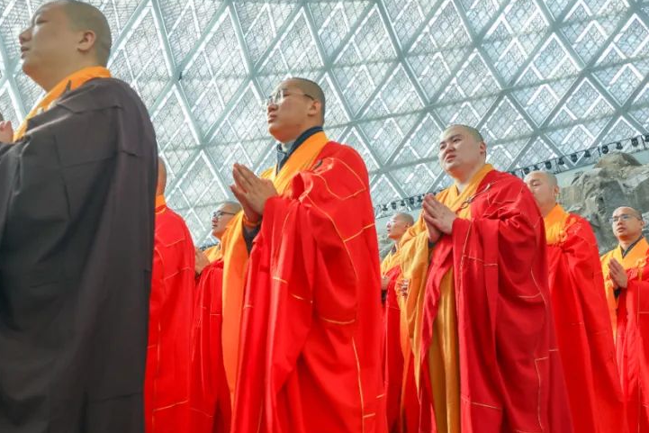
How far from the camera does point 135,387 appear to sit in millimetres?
2131

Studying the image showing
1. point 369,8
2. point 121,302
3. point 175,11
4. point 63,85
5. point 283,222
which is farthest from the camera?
point 369,8

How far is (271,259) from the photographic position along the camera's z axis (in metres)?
3.53

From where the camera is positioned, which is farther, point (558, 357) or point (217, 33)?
point (217, 33)

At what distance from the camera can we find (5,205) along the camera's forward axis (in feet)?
6.65

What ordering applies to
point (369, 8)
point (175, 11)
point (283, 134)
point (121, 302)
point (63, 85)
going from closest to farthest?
point (121, 302)
point (63, 85)
point (283, 134)
point (175, 11)
point (369, 8)

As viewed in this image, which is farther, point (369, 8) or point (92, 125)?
point (369, 8)

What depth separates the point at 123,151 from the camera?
7.49 feet

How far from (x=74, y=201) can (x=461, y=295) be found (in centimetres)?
281

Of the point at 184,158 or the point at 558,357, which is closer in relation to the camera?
the point at 558,357

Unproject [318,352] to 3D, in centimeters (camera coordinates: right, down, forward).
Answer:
(-3, 72, 346)

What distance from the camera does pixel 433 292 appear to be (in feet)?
14.6

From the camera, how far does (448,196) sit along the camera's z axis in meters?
5.25

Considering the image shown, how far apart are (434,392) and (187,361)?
1.81 meters

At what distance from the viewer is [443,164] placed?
5.11 m

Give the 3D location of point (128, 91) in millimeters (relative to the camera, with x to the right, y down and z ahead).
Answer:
(-759, -484, 2494)

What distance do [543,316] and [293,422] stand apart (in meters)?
1.93

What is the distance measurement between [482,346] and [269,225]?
167cm

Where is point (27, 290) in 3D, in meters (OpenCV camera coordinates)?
(-0.92, 0.23, 2.00)

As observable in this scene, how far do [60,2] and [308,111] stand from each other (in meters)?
1.86

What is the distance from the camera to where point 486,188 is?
4846 mm

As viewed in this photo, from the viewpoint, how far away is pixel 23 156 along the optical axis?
211 cm

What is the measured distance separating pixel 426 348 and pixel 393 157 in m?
34.9
